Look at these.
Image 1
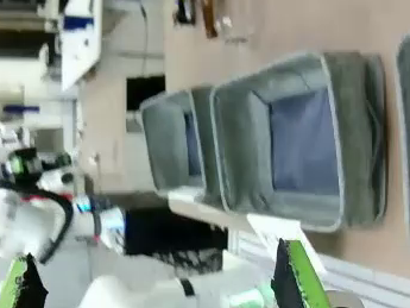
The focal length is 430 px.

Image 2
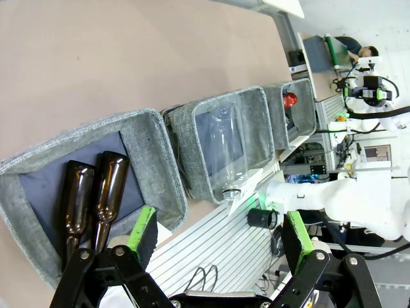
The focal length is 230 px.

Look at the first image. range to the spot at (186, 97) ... 35.6 inches
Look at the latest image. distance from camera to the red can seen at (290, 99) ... 31.0 inches
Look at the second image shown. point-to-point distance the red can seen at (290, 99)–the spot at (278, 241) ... 27.4 inches
